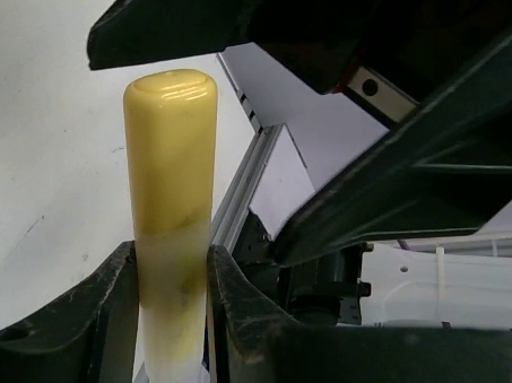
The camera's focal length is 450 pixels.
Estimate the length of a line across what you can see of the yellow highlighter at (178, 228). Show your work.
Physical size ≈ 2.2 cm
Opposite edges: (133, 228), (209, 228)
Size in pixels = 209 - 133 = 76 px
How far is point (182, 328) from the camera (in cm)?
14.6
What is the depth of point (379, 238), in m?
0.120
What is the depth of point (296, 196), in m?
0.694
